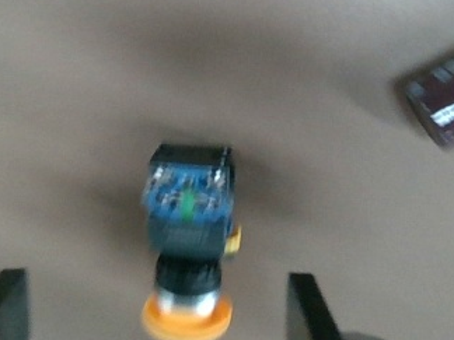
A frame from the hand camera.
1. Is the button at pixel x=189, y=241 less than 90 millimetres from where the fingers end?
yep
